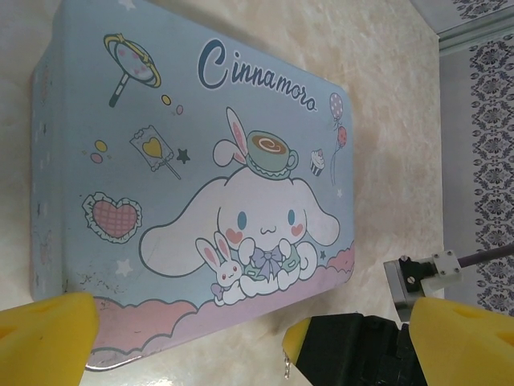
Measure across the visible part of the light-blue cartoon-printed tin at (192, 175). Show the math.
True size ≈ 12.6 cm
Edges: (192, 23), (192, 338)
Apparent size = 338 − 23 = 315 px
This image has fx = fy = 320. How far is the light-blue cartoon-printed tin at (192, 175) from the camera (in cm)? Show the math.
Depth = focal length × true size ÷ apparent size = 320 × 12.6 ÷ 315 = 12.8 cm
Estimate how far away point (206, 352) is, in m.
0.216
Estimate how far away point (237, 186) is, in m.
0.142
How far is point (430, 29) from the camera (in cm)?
58.6
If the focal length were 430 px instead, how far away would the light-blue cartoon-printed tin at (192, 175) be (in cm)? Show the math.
Depth = focal length × true size ÷ apparent size = 430 × 12.6 ÷ 315 = 17.2 cm
